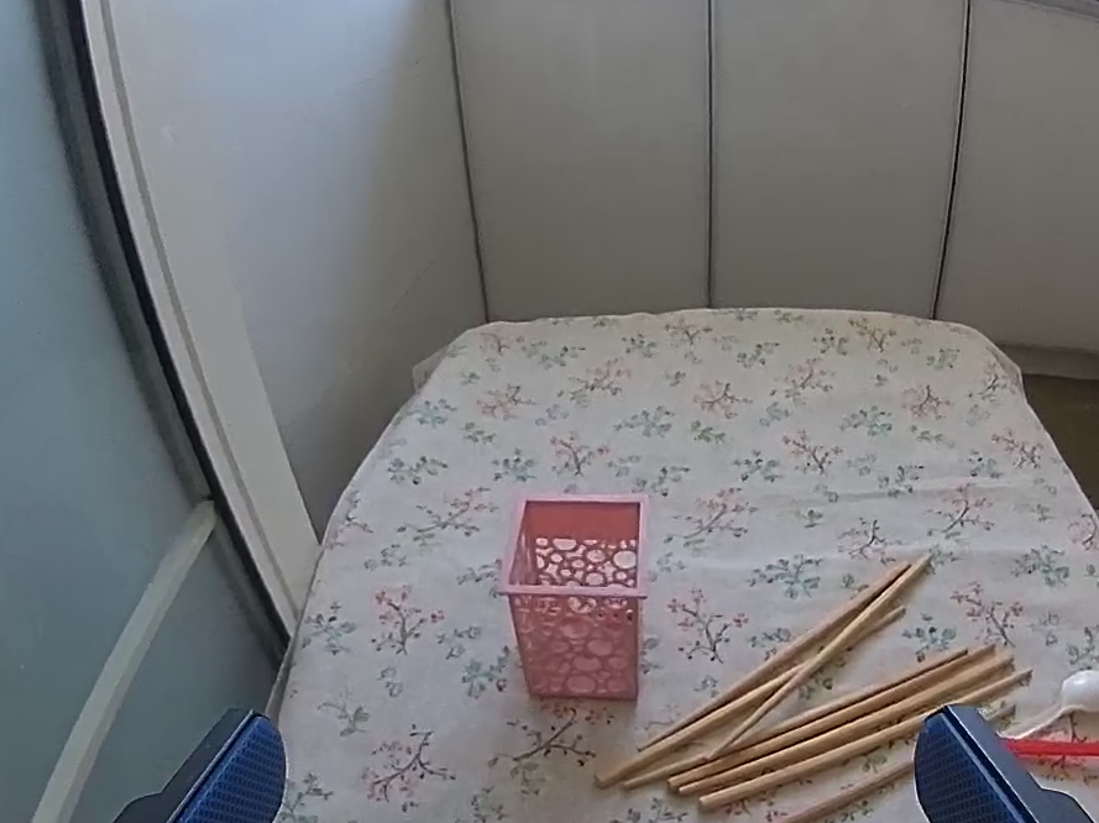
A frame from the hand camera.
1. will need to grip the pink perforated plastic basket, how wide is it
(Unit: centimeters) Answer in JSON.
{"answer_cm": 7}
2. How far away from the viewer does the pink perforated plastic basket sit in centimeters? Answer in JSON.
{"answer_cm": 41}
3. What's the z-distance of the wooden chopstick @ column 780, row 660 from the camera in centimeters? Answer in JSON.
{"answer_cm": 46}
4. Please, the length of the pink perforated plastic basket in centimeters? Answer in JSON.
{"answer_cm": 12}
